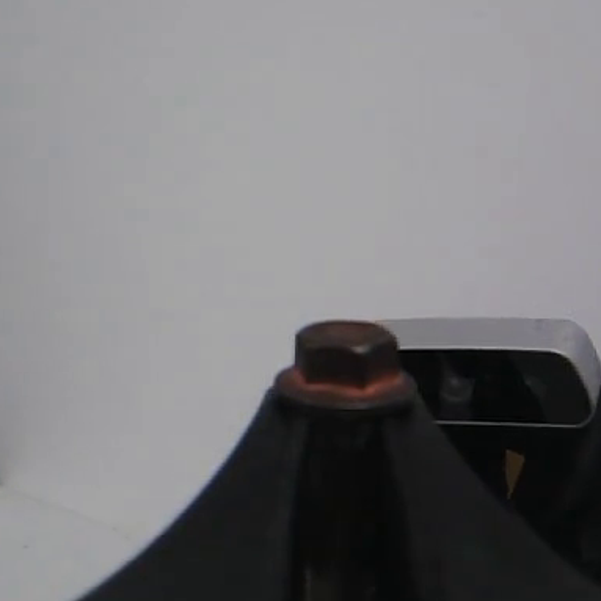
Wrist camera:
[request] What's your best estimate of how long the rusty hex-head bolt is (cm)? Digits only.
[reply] 1.4
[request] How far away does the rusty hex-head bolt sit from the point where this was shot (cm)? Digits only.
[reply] 10.3
